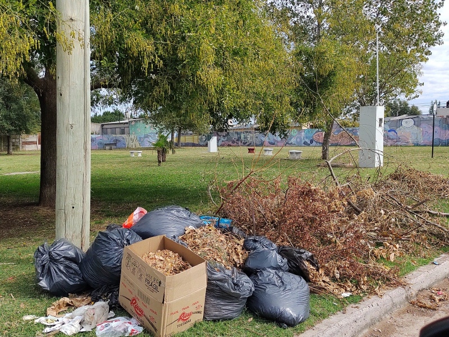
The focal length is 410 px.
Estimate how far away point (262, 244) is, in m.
4.223
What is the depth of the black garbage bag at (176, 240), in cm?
400.8
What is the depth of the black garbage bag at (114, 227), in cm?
450.8
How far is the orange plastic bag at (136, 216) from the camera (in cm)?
482.8
